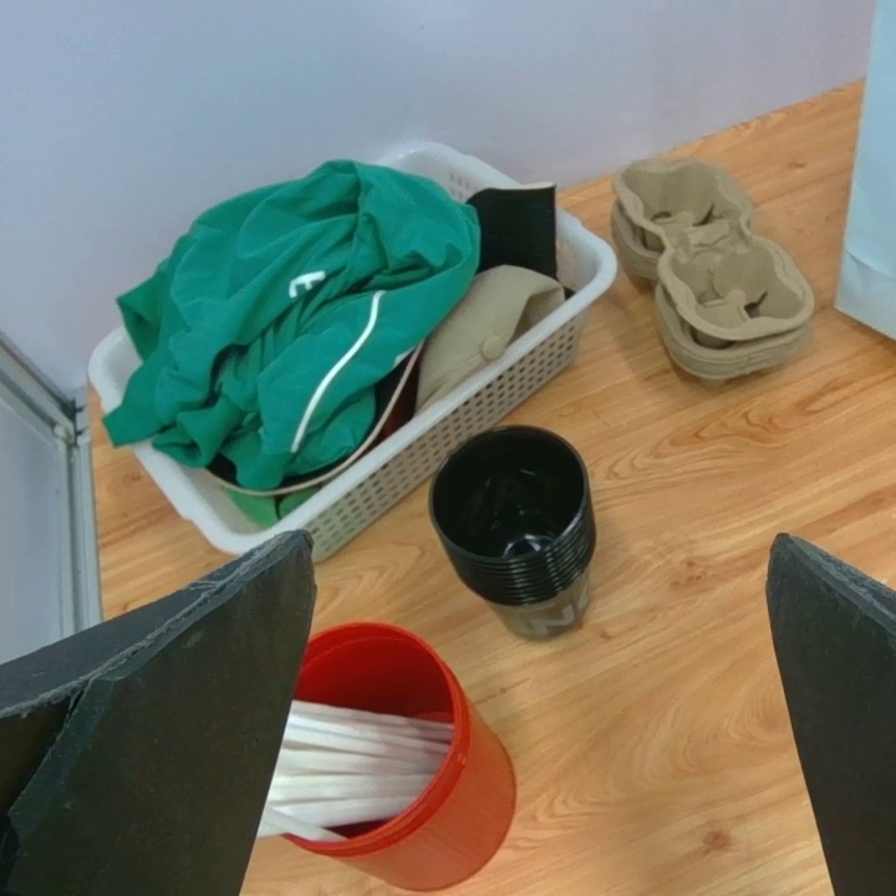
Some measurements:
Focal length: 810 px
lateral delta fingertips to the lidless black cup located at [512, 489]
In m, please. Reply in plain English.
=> I'd say 0.020 metres to the left.
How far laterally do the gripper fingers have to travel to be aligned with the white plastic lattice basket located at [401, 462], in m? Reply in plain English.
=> Roughly 0.101 metres to the left.
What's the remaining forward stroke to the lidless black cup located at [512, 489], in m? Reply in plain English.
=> Still 0.222 metres.
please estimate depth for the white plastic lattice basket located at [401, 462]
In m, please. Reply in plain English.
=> 0.566 metres from the camera.
